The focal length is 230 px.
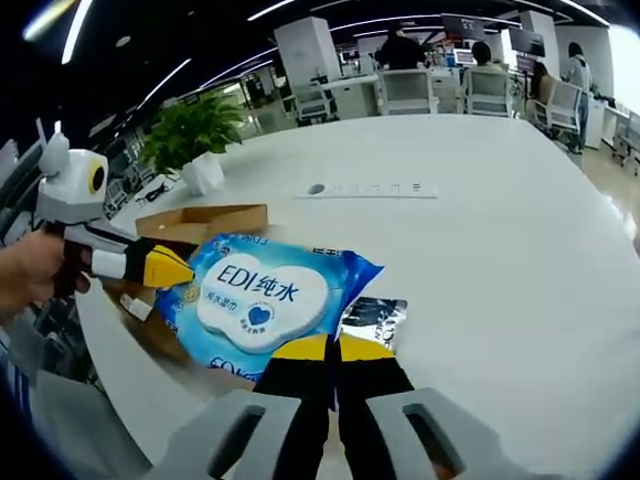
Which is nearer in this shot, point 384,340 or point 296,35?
point 384,340

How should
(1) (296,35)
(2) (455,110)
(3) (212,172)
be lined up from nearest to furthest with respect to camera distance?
(3) (212,172) → (2) (455,110) → (1) (296,35)

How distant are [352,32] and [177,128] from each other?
19.408 ft

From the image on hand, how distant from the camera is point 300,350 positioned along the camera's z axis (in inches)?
3.68

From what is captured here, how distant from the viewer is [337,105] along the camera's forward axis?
2793mm

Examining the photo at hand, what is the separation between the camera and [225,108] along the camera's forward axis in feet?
2.043

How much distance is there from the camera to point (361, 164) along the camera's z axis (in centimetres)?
53.8

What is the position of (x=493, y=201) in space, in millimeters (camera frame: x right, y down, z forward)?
(303, -66, 320)

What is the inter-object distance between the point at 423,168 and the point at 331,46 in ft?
18.392

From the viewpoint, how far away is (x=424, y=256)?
0.290 metres

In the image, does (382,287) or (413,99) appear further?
(413,99)

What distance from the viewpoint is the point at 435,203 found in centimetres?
36.0

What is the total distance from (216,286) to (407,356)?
0.628 feet

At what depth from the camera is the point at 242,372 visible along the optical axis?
0.117m

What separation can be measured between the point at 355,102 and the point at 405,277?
3.045 m

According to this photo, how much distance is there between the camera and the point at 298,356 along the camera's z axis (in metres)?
0.088

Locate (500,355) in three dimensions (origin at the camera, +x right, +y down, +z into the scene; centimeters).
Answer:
(18.2, 12.2, 16.2)

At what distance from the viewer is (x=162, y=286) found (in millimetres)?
167

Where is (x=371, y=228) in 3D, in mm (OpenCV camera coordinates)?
(81, -17, 361)

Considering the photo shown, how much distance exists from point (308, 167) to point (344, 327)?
1.555ft

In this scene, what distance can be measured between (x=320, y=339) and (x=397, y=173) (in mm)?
437

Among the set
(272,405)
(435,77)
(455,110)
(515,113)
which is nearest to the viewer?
(272,405)

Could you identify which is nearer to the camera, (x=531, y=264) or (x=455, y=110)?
(x=531, y=264)
